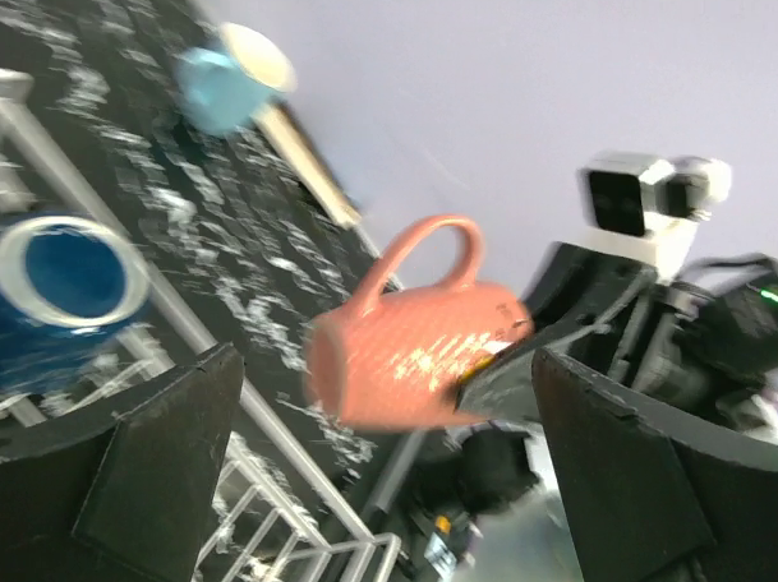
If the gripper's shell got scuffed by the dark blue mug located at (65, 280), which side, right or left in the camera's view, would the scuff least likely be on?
Right.

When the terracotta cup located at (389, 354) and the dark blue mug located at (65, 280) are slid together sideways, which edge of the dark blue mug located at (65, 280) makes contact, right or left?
Right.

